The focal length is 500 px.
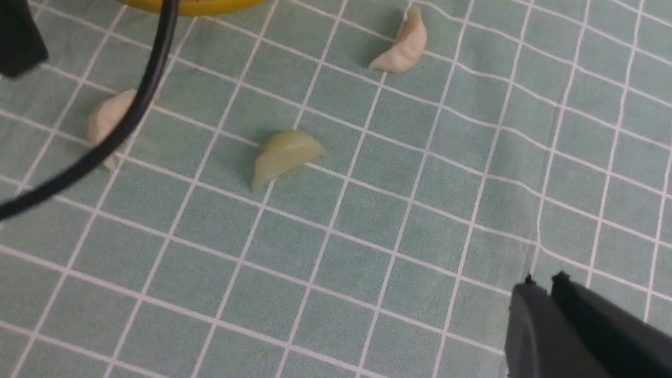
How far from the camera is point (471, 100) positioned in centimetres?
38.4

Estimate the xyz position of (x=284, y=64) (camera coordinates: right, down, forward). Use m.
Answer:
(-0.037, -0.092, 0.371)

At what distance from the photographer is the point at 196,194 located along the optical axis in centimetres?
33.5

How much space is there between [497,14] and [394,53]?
0.11 meters

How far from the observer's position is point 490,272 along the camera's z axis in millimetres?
347

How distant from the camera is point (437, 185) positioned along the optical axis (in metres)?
0.36

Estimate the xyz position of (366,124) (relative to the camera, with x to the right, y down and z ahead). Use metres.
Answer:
(0.022, -0.047, 0.367)

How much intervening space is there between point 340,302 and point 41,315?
0.18m

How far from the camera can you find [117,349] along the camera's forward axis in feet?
0.99

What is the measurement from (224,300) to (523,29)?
0.31 meters

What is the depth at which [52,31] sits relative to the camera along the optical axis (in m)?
0.35

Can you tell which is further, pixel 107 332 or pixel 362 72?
pixel 362 72

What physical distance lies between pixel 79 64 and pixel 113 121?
0.06 m

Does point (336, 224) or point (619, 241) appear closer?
point (336, 224)

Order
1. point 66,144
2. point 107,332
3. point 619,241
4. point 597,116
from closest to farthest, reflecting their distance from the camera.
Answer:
point 107,332 → point 66,144 → point 619,241 → point 597,116

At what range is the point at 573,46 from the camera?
0.41m

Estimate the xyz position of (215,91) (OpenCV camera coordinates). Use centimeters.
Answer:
(-8.4, -6.8, 35.8)

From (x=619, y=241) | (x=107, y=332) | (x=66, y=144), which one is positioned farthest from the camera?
(x=619, y=241)

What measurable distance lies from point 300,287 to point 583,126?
0.25m

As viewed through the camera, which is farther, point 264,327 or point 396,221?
point 396,221

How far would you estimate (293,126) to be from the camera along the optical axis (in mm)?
359

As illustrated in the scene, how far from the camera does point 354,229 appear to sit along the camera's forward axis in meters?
0.34

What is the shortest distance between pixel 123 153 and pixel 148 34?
0.09 m
